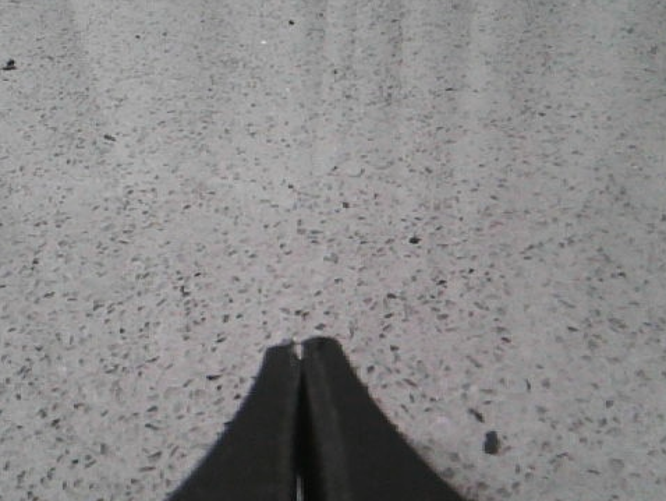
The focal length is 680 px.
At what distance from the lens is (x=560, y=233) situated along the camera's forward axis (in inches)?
8.13

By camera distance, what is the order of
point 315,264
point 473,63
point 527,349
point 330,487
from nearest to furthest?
point 330,487
point 527,349
point 315,264
point 473,63

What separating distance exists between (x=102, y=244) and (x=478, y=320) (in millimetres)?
115

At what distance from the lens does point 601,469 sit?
0.150 meters

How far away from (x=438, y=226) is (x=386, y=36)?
5.56 inches

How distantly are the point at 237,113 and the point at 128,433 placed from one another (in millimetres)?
146

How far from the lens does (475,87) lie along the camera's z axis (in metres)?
0.277

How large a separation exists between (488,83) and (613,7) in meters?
0.101

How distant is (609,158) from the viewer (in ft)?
0.771

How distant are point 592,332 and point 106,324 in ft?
0.418

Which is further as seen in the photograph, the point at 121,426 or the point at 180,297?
the point at 180,297

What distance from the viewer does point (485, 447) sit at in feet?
0.506

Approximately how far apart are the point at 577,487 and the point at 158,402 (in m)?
0.095

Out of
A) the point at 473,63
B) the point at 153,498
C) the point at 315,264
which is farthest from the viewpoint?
the point at 473,63

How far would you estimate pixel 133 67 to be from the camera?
1.000 ft

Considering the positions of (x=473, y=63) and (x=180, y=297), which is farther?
(x=473, y=63)

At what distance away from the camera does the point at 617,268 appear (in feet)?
0.640

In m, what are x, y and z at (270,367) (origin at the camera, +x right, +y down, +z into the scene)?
(-0.009, 0.017, 0.103)

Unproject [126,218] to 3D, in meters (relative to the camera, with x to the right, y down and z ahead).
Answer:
(-0.067, -0.010, 0.220)

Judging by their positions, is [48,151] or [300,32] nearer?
[48,151]

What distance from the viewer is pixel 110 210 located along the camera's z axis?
22.3 cm

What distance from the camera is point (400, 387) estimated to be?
0.167 meters

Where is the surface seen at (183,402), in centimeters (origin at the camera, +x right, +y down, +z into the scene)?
(-3.6, 3.6, 16.5)
